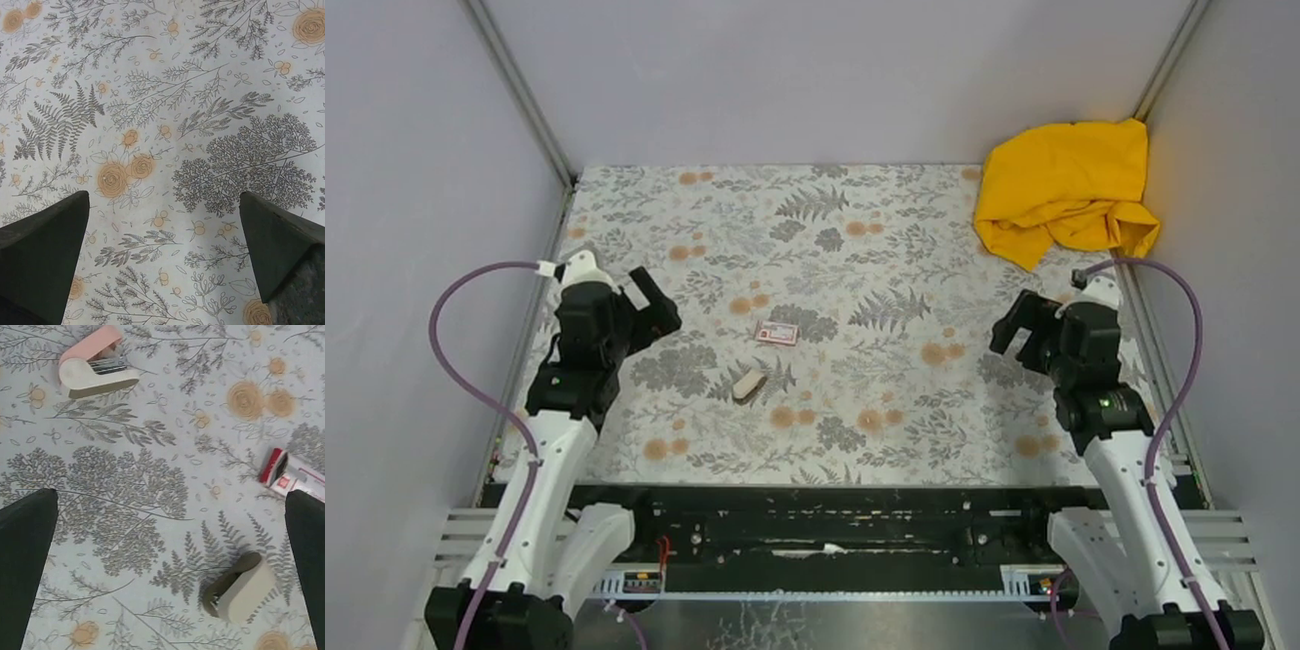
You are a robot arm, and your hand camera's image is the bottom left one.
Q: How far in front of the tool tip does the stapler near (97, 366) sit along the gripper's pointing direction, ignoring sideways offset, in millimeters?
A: 164 millimeters.
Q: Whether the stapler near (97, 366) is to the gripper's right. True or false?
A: False.
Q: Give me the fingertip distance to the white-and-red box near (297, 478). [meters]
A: 0.241 meters.
